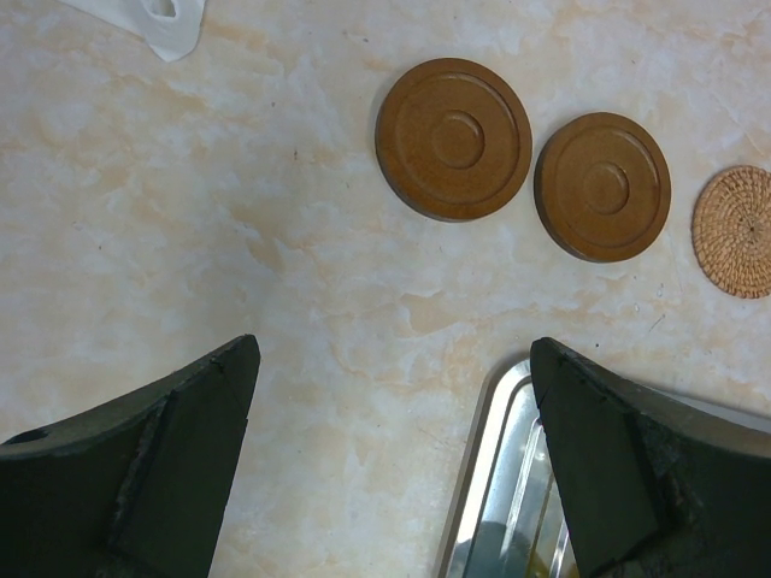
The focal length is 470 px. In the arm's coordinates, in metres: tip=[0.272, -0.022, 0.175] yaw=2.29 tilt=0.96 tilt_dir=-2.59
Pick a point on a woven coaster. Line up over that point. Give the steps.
Woven coaster: pixel (731, 216)
Where the gripper would land: (342, 336)
Offset right in the picture ≈ 0.311 m
Offset up in the picture ≈ 0.092 m
Picture right, in the arm's axes = (cos(yaw), sin(yaw)) = (cos(2.29), sin(2.29)) = (-0.659, 0.752)
Picture up, in the arm's axes = (-sin(yaw), cos(yaw)) = (-0.752, -0.659)
Move = offset right · picture right + offset up · picture up = 0.311 · (-0.659, 0.752) + 0.092 · (-0.752, -0.659) = (-0.274, 0.173) m
Target = tip + move = (0.272, -0.022) + (-0.274, 0.173) = (-0.002, 0.151) m
Distance to move = √((-0.274)² + 0.173²) = 0.324 m
Lined up before moving (within 0.02 m)? 0.324 ≥ 0.02, so no
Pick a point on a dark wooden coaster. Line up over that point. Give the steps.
Dark wooden coaster: pixel (453, 139)
Where the gripper would land: (342, 336)
Offset right in the picture ≈ 0.073 m
Offset up in the picture ≈ 0.132 m
Picture right, in the arm's axes = (cos(yaw), sin(yaw)) = (cos(2.29), sin(2.29)) = (-0.659, 0.752)
Picture up, in the arm's axes = (-sin(yaw), cos(yaw)) = (-0.752, -0.659)
Move = offset right · picture right + offset up · picture up = 0.073 · (-0.659, 0.752) + 0.132 · (-0.752, -0.659) = (-0.147, -0.032) m
Target = tip + move = (0.272, -0.022) + (-0.147, -0.032) = (0.125, -0.054) m
Distance to move = √((-0.147)² + (-0.032)²) = 0.150 m
Lined up before moving (within 0.02 m)? 0.150 ≥ 0.02, so no
